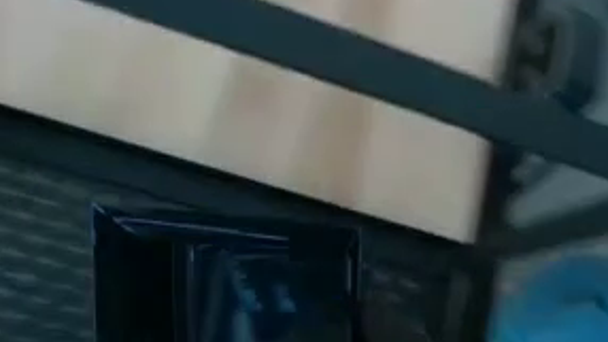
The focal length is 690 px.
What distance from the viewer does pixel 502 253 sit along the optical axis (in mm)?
288

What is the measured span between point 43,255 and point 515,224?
230 millimetres

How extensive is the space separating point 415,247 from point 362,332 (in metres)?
0.24

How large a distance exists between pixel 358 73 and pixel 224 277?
72 mm

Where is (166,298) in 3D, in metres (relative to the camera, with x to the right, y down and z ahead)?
(-0.023, 0.022, 0.115)

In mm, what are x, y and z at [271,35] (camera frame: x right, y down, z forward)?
(-8, -32, 164)

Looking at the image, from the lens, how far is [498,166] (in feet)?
1.19

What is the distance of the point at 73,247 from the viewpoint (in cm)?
28.2

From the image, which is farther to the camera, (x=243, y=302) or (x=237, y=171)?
(x=237, y=171)

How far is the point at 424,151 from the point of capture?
1.146ft

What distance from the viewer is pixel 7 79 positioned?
292 mm

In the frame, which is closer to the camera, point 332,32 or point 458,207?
point 332,32

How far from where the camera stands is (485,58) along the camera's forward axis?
0.38 m

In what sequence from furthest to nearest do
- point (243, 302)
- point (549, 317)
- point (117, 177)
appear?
point (549, 317) → point (117, 177) → point (243, 302)

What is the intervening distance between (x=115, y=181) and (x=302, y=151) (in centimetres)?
8.8

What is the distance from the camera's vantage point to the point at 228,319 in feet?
0.38

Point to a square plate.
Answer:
(226, 340)

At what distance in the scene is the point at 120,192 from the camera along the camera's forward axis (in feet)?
0.96
